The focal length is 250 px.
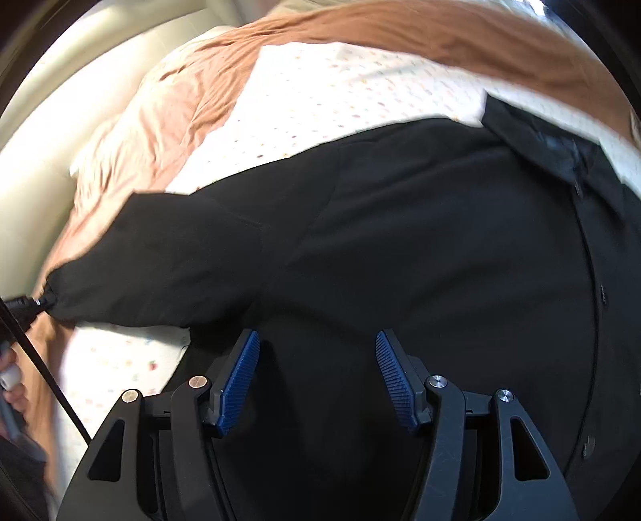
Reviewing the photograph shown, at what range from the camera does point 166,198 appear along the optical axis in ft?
0.581

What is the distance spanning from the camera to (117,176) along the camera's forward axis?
12.80 inches

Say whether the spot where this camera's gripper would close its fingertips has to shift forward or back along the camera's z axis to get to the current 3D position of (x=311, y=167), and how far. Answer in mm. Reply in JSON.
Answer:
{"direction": "forward", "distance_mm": 51}

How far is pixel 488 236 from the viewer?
0.462ft

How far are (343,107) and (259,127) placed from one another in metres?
0.117

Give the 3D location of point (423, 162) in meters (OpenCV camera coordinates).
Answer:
(0.083, -0.087, 0.167)

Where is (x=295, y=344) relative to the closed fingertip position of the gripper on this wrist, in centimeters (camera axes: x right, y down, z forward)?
(-1.2, 0.1, 0.3)

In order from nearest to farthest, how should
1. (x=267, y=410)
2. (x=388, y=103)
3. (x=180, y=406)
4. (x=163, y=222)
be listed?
(x=180, y=406) < (x=267, y=410) < (x=163, y=222) < (x=388, y=103)

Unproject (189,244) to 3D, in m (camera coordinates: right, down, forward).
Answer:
(-0.085, -0.021, 0.155)

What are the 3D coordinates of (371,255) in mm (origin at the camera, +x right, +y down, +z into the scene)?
(32, -11, 141)

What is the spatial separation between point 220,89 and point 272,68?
10.0 cm

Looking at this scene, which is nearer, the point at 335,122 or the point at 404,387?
the point at 404,387

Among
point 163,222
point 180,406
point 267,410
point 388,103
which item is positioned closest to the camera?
point 180,406

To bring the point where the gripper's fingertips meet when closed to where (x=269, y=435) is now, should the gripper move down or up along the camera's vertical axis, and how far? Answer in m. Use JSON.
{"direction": "down", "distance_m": 0.046}

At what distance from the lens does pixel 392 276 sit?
136mm

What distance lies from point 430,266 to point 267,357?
0.105m

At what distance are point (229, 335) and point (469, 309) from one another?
14.1cm

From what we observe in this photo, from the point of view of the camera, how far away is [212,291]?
0.465ft

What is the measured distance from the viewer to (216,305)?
0.456 ft

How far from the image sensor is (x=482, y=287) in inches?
5.04

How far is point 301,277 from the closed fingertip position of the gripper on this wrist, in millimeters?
39

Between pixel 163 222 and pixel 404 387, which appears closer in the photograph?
pixel 404 387

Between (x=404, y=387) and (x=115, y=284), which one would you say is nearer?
(x=404, y=387)

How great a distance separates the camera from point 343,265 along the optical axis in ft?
0.465

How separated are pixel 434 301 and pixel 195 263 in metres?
0.146

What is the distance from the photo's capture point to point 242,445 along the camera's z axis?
108mm

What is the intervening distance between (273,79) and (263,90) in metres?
0.024
